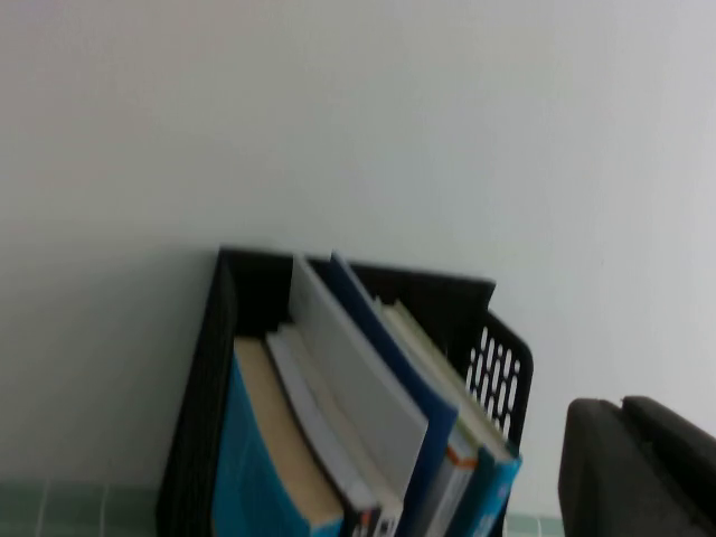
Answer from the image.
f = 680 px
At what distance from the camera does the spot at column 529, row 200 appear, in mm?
~610 mm

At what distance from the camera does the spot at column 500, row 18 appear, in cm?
~52.6 cm

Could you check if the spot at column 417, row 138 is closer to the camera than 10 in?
no

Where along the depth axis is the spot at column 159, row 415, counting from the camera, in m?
~0.607 m

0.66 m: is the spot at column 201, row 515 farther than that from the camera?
no

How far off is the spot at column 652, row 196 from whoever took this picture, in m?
~0.642 m

